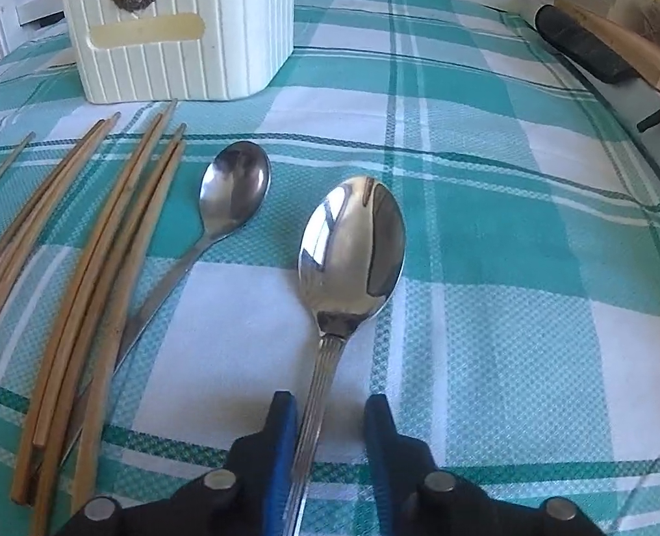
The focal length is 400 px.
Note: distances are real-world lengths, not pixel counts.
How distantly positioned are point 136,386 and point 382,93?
243 mm

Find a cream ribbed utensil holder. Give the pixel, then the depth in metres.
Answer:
(185, 38), 0.214 metres

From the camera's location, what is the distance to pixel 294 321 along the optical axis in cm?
14.4

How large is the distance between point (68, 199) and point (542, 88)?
38.7 cm

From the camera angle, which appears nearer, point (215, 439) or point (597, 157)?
point (215, 439)

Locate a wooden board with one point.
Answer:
(657, 54)

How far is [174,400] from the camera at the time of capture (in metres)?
0.121

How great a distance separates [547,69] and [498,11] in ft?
0.878

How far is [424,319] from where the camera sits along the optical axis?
5.77 inches

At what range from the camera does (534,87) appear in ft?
1.012

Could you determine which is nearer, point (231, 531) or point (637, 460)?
point (231, 531)

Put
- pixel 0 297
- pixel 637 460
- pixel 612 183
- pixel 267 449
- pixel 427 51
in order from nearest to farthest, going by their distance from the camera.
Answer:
pixel 267 449 → pixel 637 460 → pixel 0 297 → pixel 612 183 → pixel 427 51

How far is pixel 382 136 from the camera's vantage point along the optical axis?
0.227m

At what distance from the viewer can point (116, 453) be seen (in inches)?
4.18

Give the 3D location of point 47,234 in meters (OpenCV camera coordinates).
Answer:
(-0.143, -0.020, 0.166)

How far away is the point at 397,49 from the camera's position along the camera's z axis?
336 millimetres

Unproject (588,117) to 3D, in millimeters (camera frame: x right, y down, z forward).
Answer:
(222, -134, 275)

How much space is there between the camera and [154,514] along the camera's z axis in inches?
2.46

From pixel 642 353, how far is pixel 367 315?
13.1 centimetres
